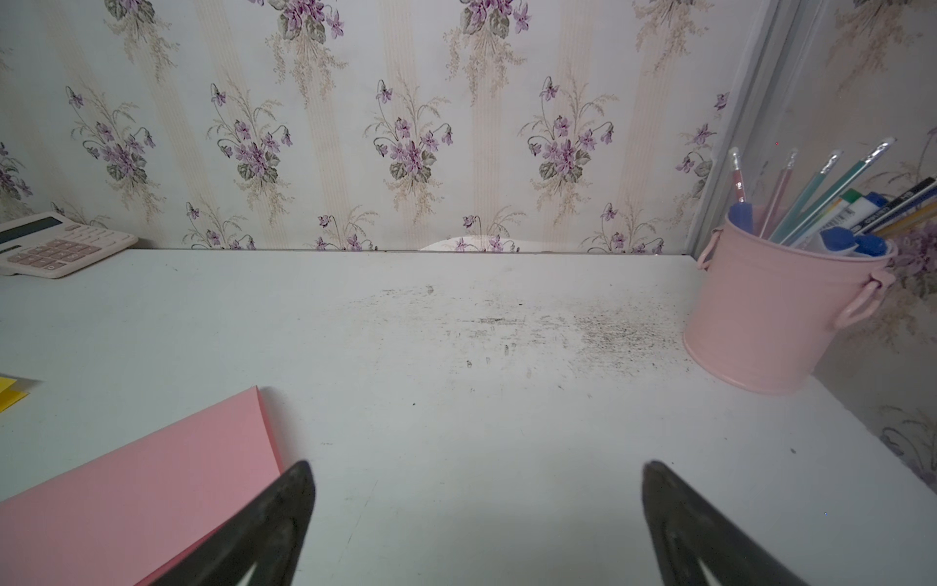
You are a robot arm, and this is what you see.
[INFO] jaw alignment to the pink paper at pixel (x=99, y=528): left by 222 millimeters and down by 117 millimeters
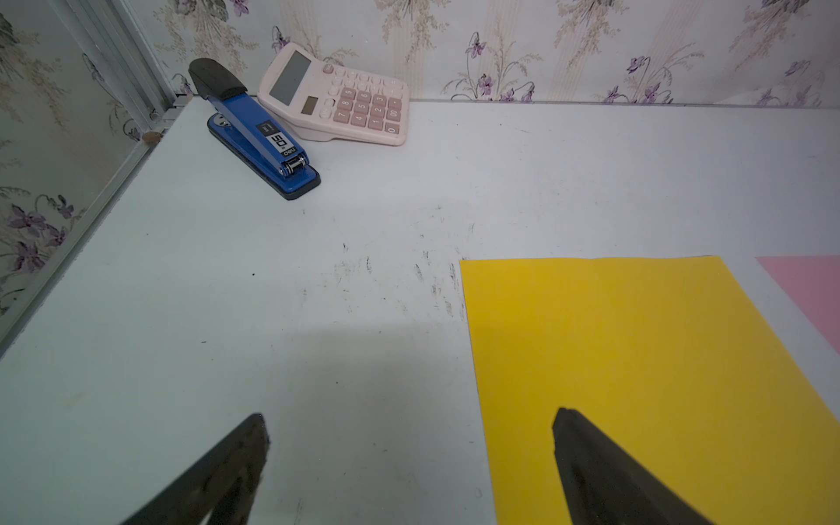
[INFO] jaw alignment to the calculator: left by 88 millimeters and up by 86 millimeters
